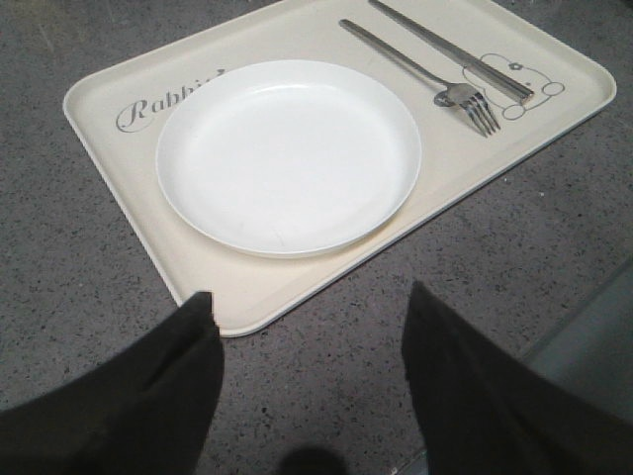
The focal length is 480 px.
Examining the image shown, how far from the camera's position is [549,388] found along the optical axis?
3.03 inches

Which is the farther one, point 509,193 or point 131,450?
point 509,193

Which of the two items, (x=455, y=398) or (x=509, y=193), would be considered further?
(x=509, y=193)

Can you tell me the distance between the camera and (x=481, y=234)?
317mm

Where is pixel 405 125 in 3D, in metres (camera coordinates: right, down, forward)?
(0.064, -0.066, 0.352)

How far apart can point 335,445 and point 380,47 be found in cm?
32.7

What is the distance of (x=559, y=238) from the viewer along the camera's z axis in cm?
31.4

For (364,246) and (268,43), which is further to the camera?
(268,43)

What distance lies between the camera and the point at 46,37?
0.453 metres

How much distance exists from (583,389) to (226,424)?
18.8 centimetres

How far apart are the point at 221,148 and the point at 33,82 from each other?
0.189 metres

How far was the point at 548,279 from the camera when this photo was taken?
0.976ft

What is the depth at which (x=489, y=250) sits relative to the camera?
1.016 feet

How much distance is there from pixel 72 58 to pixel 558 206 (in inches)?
16.32

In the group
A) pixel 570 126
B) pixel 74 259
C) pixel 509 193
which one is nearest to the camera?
pixel 74 259

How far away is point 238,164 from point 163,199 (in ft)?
0.189

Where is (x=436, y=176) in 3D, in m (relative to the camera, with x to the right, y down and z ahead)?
(0.085, -0.028, 0.344)

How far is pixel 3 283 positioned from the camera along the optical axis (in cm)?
30.1

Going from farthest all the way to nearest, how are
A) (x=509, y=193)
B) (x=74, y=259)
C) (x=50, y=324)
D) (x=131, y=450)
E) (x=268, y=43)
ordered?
(x=268, y=43)
(x=509, y=193)
(x=74, y=259)
(x=50, y=324)
(x=131, y=450)

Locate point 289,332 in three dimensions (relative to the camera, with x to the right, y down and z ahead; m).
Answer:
(-0.016, 0.067, 0.279)

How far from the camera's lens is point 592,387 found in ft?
0.851

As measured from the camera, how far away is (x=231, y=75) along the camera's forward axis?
384 millimetres

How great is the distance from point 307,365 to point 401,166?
0.151 metres
